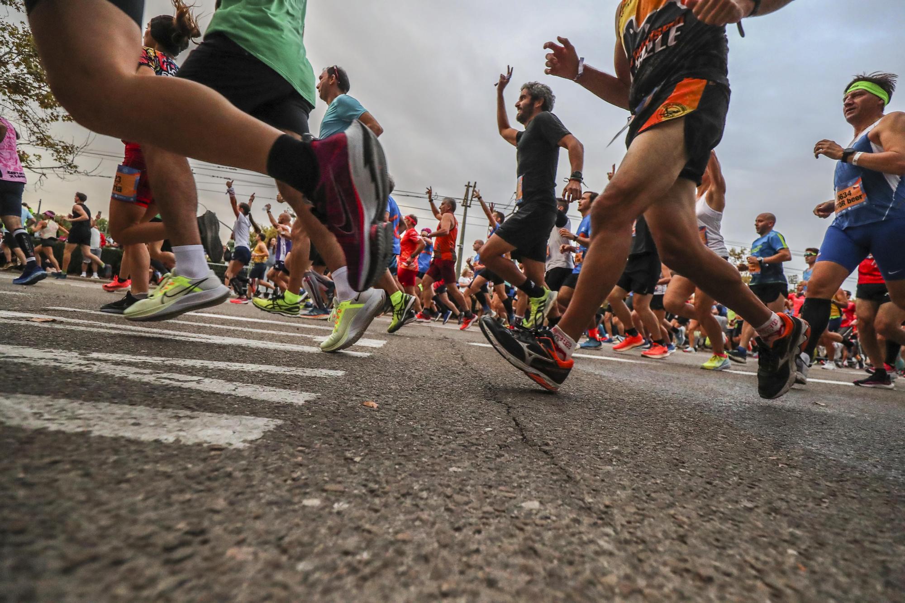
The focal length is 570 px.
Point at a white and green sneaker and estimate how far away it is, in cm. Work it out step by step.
Position in the image: (178, 298)
Endpoints: (123, 313), (223, 285)
Span in the image = √((223 - 123)² + (313 - 285)²) = 104 px
Physical span ≈ 30.1 cm
Depth = focal length · physical span / span in the image = 570 · 30.1 / 104 = 165.0 cm
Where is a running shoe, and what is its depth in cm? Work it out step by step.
Position in the image: (354, 200)
Endpoints: (349, 126), (367, 287)
Span in the image = √((367 - 349)² + (287 - 126)²) = 162 px
Physical span ≈ 33.5 cm
Depth = focal length · physical span / span in the image = 570 · 33.5 / 162 = 117.9 cm
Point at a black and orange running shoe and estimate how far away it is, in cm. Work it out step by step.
Position in the image: (528, 351)
Endpoints: (479, 320), (565, 377)
Span in the image = √((565 - 479)² + (377 - 320)²) = 103 px
Physical span ≈ 27.2 cm
Depth = focal length · physical span / span in the image = 570 · 27.2 / 103 = 150.5 cm
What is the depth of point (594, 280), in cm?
152.7
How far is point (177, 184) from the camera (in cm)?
171.3
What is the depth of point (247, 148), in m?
1.11
